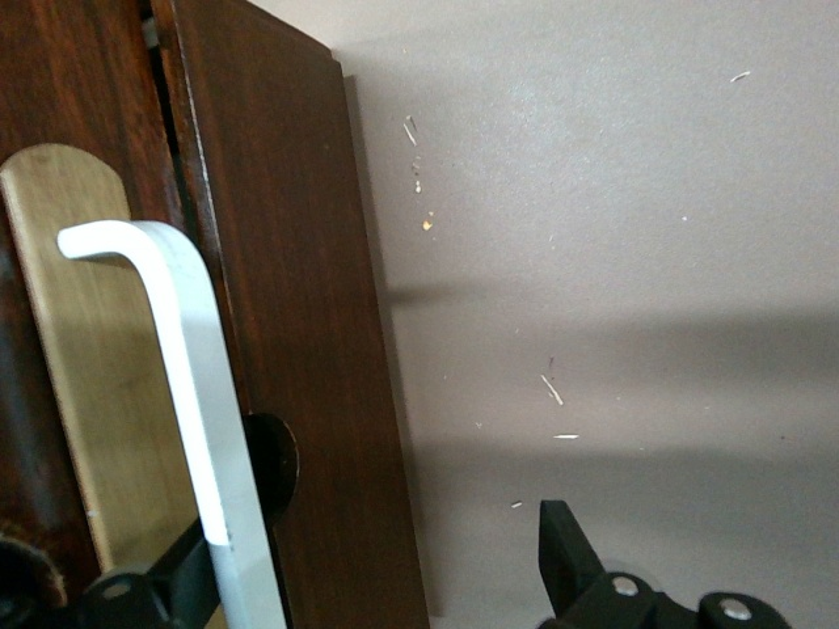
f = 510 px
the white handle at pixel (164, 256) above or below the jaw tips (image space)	above
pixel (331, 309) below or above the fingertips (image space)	above
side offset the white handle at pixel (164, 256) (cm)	4.9 left
